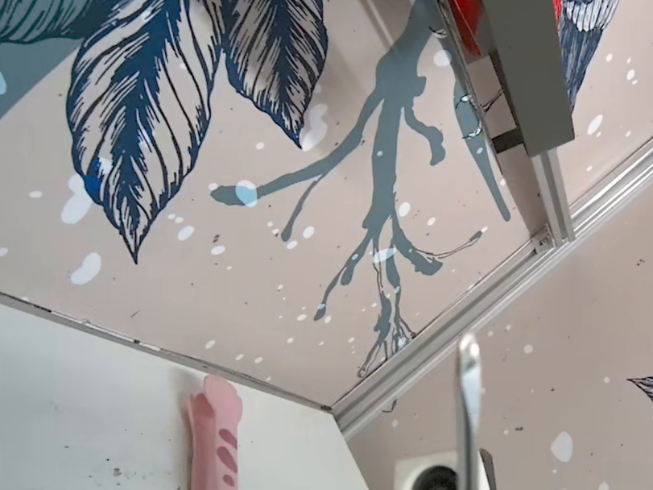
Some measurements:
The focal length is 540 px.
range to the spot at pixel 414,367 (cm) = 80.8
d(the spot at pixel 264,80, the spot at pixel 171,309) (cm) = 23.1
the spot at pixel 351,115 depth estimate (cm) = 50.4
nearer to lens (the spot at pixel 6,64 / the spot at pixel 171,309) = spot at pixel 6,64
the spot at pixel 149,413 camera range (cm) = 46.5
